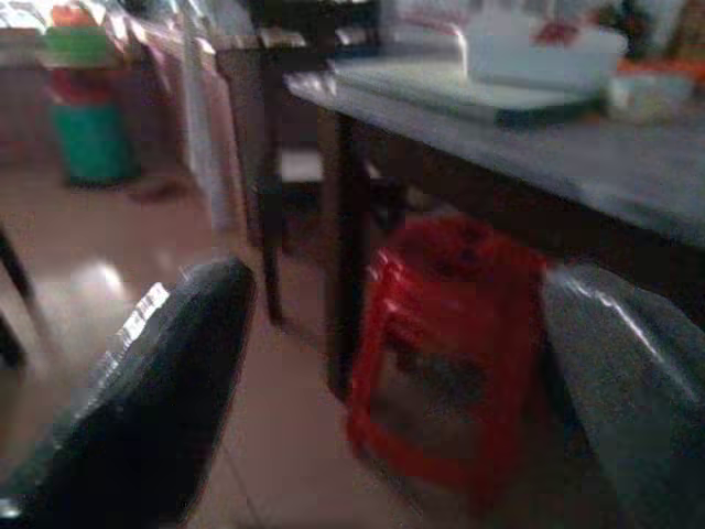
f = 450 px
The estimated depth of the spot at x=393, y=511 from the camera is 33.3 in.
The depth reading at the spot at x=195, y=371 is 2.8 in.
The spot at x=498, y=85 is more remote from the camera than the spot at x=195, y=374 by 20.3 in.
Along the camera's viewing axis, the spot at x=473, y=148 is 17.0 in out.
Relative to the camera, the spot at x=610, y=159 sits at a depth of 15.4 in.
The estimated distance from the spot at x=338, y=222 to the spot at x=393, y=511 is 22.1 in.
